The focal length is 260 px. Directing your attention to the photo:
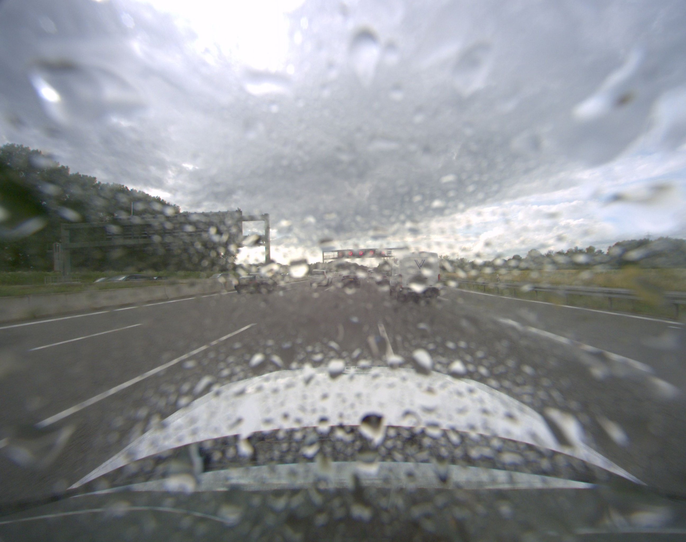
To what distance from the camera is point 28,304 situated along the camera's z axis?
29.5 ft

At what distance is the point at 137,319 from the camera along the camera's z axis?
28.7ft

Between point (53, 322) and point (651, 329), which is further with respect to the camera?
point (53, 322)

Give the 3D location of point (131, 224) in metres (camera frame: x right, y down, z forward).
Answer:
(-32.27, -6.65, 38.21)

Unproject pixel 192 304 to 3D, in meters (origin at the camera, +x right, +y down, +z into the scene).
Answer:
(-7.92, 1.74, 13.10)

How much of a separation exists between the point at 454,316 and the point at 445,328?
199cm

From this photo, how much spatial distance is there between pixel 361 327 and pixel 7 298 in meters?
11.7

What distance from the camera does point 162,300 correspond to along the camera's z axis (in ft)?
48.3

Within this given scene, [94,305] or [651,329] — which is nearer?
[651,329]

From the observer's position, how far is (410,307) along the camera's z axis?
36.5ft

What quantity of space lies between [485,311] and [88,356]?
11008 millimetres

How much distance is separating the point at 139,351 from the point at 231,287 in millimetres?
12015

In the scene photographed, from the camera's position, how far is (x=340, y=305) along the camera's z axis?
11747 millimetres

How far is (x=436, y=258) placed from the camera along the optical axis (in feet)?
37.8

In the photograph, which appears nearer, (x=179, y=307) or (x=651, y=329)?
(x=651, y=329)

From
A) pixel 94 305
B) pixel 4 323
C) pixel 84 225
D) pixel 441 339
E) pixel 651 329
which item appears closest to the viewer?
pixel 441 339

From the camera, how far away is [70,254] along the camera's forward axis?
3951 cm

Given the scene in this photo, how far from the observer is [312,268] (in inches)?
1007

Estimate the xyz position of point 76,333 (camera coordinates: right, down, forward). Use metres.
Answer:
(-7.09, 1.66, 6.70)

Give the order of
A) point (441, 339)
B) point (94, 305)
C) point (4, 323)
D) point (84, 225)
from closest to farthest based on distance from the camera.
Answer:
point (441, 339) → point (4, 323) → point (94, 305) → point (84, 225)

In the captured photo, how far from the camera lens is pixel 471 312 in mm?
9257

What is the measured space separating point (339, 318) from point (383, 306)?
10.7ft

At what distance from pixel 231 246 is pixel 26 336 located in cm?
3382
